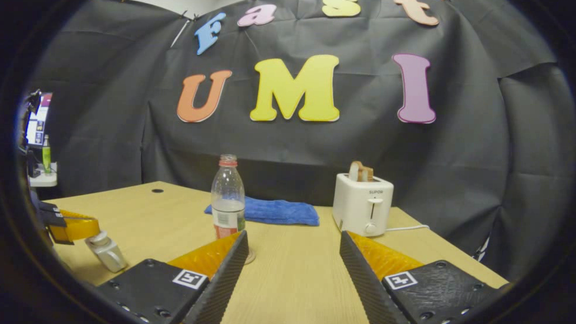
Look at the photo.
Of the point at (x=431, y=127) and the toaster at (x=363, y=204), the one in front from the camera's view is the toaster at (x=363, y=204).
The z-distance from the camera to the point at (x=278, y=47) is seventy-six centimetres.
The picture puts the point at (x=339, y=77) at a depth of sixty-four centimetres.
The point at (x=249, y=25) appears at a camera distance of eighty-five centimetres.
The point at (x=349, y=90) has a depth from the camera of sixty-three centimetres.
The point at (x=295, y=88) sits seventy-one centimetres from the camera.
